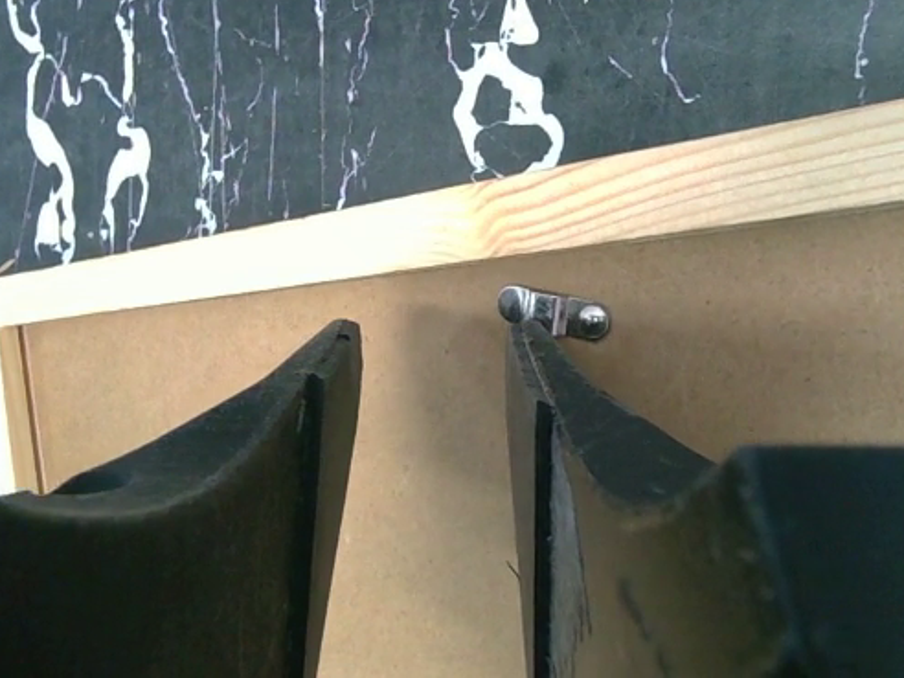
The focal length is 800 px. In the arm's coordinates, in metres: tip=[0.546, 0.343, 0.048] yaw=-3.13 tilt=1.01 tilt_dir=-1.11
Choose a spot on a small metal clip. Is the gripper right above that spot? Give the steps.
Small metal clip: at (574, 318)
Where the gripper would land: (473, 331)
Offset right in the image ≈ 0.023 m
Offset up in the image ≈ 0.004 m
Image right, in the arm's axes = (cos(yaw), sin(yaw)) = (cos(-3.13), sin(-3.13)) = (-1.000, -0.012)
Image up, in the arm's axes = (-sin(yaw), cos(yaw)) = (0.012, -1.000)
Move = offset right · image right + offset up · image up = 0.023 · (-1.000, -0.012) + 0.004 · (0.012, -1.000) = (-0.023, -0.004) m
New position = tip + move = (0.546, 0.343) + (-0.023, -0.004) = (0.523, 0.339) m
Length of the move = √((-0.023)² + (-0.004)²) = 0.023 m
Lined up (within 0.02 m)? 0.023 ≥ 0.02, so no
